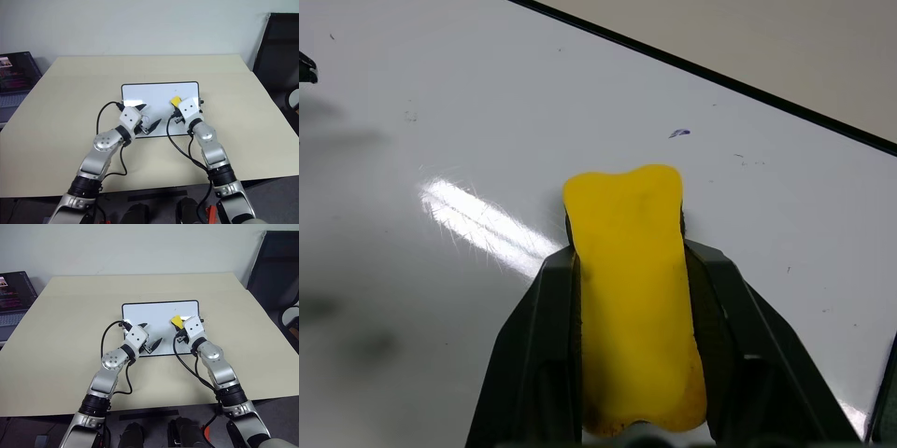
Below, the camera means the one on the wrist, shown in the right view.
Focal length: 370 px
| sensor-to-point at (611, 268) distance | 9.2 cm |
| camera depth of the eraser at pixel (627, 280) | 9.0 cm |
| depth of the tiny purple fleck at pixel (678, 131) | 13.6 cm |
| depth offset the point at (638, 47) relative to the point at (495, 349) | 8.5 cm |
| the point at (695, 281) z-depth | 8.6 cm |
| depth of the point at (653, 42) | 15.2 cm |
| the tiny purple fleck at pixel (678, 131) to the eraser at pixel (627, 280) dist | 7.0 cm |
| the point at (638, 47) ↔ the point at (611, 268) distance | 10.4 cm |
